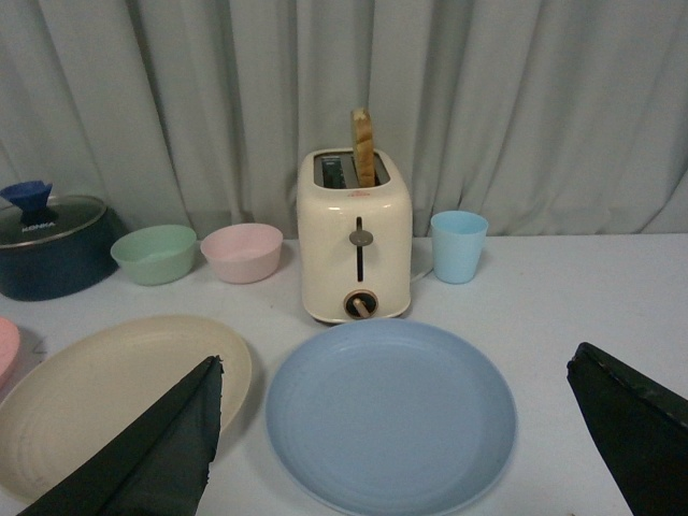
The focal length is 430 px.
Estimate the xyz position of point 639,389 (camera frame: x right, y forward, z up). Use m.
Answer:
(0.054, 0.078, -0.023)

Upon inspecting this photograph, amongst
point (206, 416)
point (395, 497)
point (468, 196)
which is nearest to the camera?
point (206, 416)

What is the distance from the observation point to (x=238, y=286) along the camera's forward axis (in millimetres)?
618

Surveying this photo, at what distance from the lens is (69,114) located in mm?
604

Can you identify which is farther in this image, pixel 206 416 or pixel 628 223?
pixel 628 223

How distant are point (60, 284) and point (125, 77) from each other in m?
0.298

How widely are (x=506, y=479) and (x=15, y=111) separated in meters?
0.763

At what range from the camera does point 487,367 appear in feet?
1.402

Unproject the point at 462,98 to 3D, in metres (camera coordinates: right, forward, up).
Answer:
(0.164, 0.590, 0.228)

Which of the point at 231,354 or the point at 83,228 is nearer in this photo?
the point at 231,354

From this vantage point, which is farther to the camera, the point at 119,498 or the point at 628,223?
the point at 628,223

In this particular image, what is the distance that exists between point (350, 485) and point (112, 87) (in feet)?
1.891

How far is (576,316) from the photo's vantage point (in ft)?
1.784

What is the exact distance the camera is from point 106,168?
2.109 feet

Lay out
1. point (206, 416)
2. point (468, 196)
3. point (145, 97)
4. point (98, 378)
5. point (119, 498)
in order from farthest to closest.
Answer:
point (468, 196)
point (145, 97)
point (98, 378)
point (206, 416)
point (119, 498)

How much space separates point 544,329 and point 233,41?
1.758 ft

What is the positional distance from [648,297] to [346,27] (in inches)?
21.31

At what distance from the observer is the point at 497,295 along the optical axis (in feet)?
1.926

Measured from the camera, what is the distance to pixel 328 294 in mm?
499

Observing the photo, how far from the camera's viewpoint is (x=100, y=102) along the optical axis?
1.926 ft

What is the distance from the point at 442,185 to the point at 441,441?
1.348 feet

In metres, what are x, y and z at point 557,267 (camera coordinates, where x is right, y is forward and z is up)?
(0.323, 0.646, -0.006)

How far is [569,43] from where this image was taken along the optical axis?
22.20 inches
